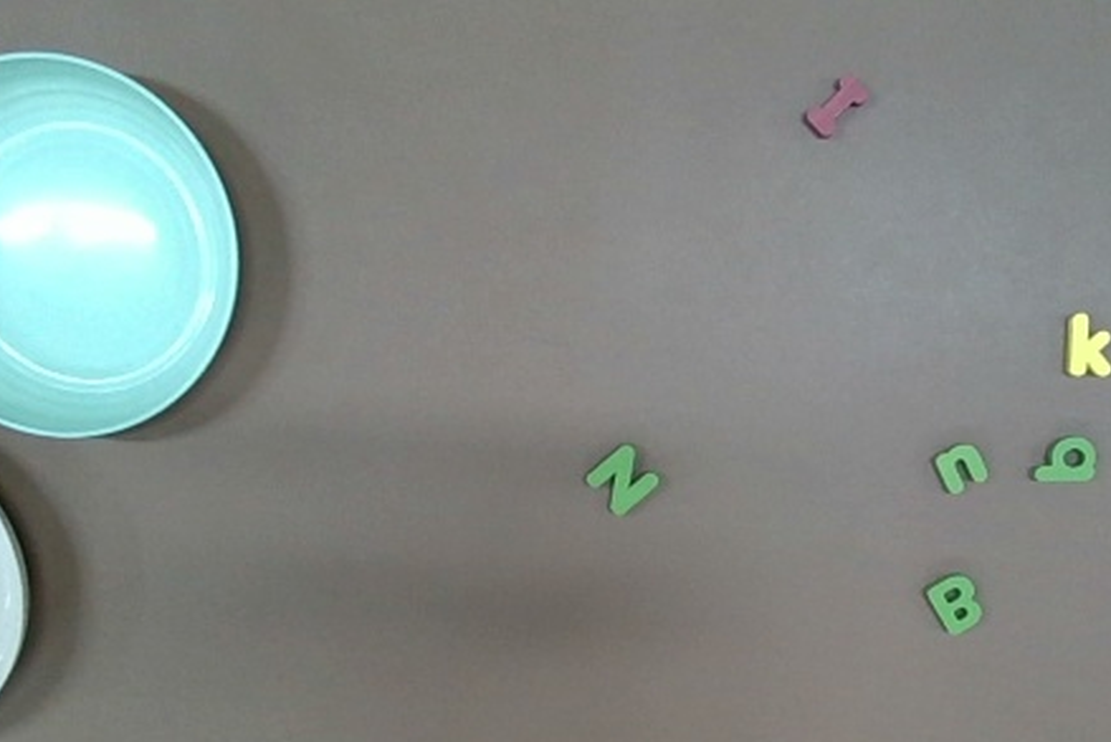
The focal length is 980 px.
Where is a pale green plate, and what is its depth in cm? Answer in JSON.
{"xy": [59, 224], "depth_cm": 53.0}
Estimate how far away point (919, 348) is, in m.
0.533
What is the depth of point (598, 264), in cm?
53.1
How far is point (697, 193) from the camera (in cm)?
52.4
